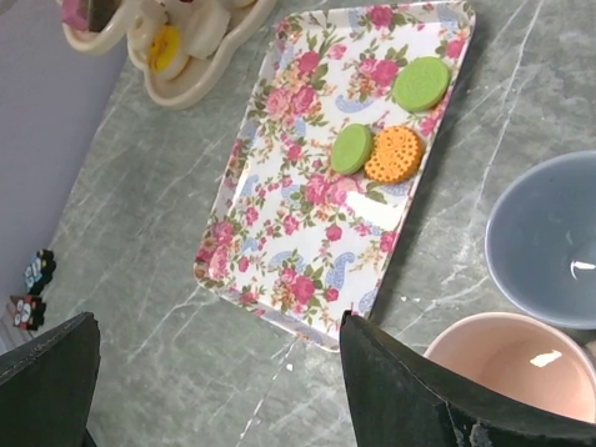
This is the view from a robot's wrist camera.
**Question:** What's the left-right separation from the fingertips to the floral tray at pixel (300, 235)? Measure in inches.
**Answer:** Right: 2.5 inches

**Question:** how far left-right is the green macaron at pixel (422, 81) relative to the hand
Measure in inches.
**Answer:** Right: 6.0 inches

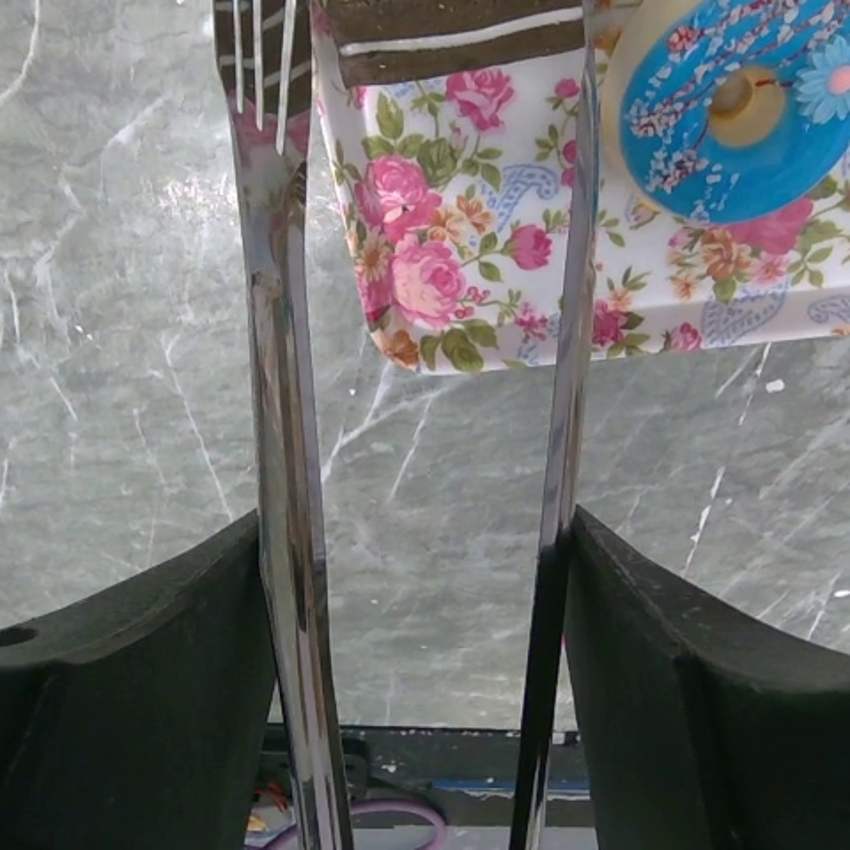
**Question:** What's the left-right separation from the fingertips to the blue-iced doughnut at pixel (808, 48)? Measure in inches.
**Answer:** Right: 3.5 inches

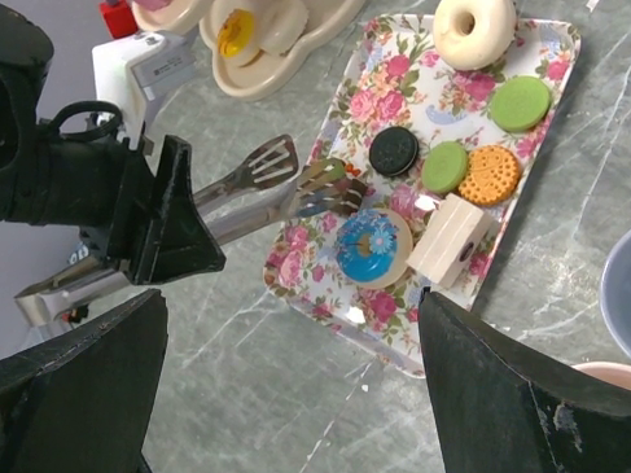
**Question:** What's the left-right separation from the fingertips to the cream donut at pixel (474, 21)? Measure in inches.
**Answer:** Right: 5.3 inches

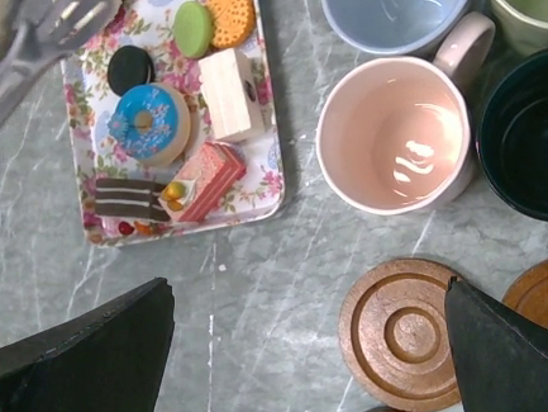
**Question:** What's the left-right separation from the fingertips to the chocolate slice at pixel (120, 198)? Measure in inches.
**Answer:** Left: 6.8 inches

